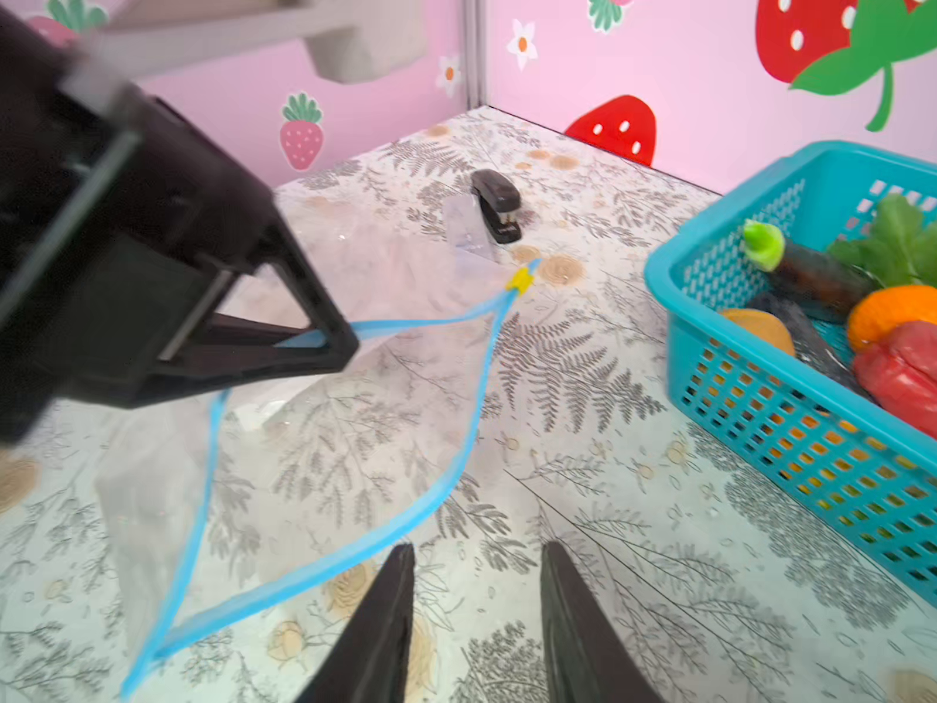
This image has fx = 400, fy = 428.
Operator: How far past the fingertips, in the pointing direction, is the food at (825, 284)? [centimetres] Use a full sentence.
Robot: The forward offset of the food at (825, 284) from the gripper's fingertips along the gripper's axis is 21.0 centimetres.
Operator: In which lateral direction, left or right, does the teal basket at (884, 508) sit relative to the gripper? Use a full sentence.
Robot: Horizontally, the teal basket at (884, 508) is offset from the gripper to the right.
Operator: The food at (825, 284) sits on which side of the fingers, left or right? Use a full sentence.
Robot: Relative to the gripper, the food at (825, 284) is on the right.
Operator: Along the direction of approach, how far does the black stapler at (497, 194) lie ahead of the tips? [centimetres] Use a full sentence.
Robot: Along where the gripper points, the separation between its tips and the black stapler at (497, 194) is 36.4 centimetres.
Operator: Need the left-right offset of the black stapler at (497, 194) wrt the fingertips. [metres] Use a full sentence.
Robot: Compared with the fingertips, the black stapler at (497, 194) sits off to the side by 0.025 metres to the right.
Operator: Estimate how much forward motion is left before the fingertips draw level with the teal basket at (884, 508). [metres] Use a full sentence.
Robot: The gripper's remaining advance to be level with the teal basket at (884, 508) is 0.071 metres.
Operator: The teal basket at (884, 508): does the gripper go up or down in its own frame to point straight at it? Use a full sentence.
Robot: To aim directly at the teal basket at (884, 508), the end effector must shift, in its own frame, down.
